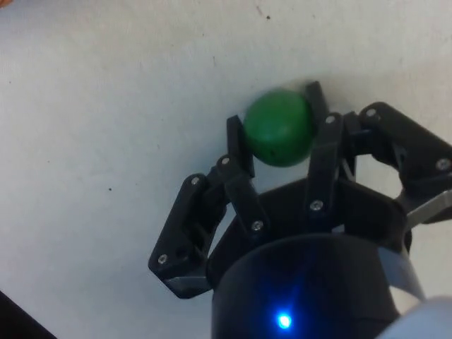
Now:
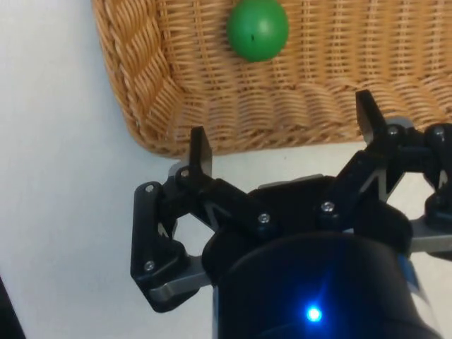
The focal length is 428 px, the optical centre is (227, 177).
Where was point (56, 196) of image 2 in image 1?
out of view
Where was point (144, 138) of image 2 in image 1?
out of view
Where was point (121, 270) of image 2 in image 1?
[59, 214]
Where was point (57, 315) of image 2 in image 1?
[26, 275]
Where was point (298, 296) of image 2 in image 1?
on the gripper
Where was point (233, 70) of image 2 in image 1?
out of view
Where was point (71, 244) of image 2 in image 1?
out of view
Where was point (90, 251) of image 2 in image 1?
[10, 199]
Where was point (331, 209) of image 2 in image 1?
moved
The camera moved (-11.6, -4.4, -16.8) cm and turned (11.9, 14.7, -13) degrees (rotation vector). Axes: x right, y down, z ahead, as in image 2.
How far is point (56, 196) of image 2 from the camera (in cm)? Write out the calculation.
In image 1: out of view, so can't triangulate
Depth ≈ 41.9 cm
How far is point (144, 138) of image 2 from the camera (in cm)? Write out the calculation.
In image 1: out of view, so can't triangulate
Depth ≈ 31.8 cm
